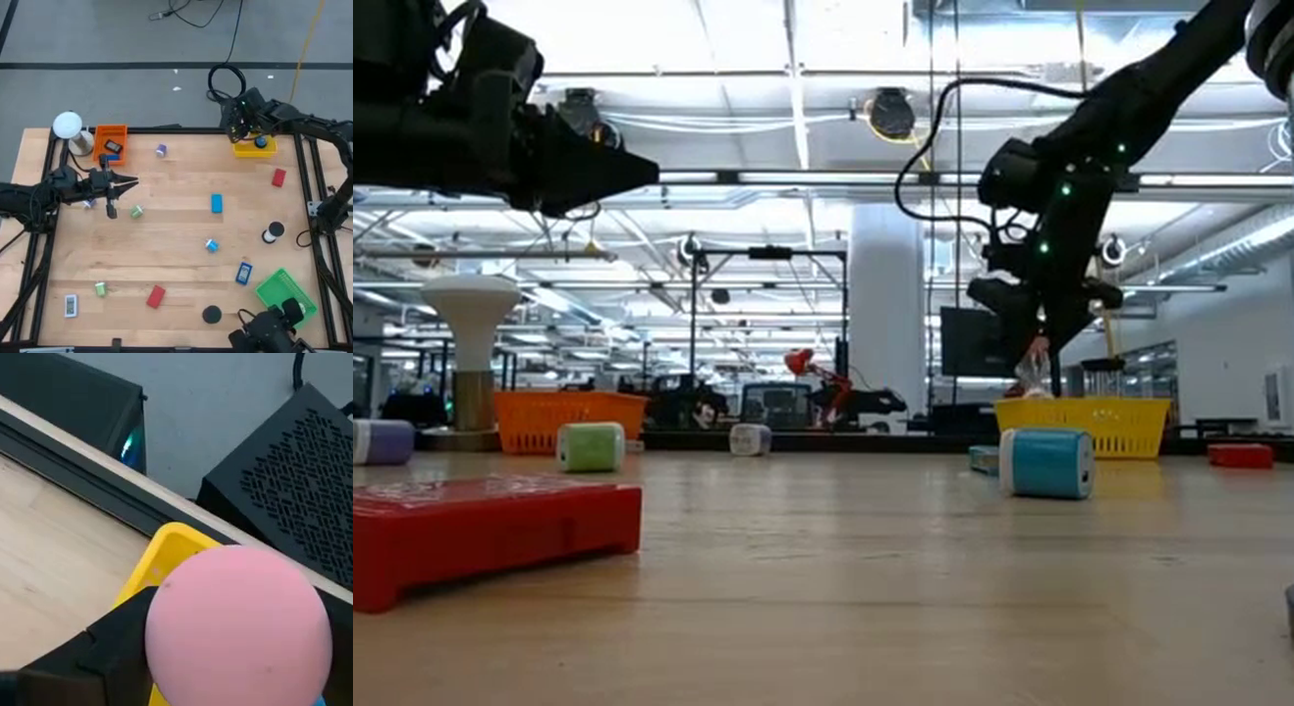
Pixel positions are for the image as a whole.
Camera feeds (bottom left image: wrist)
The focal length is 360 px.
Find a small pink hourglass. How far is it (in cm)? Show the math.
Location: (238, 628)
Opposite edges: (145, 640), (331, 640)
Apparent size = 331 - 145 = 186 px
Real size ≈ 4.4 cm
Distance from the camera = focal length × real size / apparent size = 360 × 4.4 / 186 = 8.5 cm
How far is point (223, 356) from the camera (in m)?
1.199
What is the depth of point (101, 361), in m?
1.144
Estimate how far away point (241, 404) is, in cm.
117.3
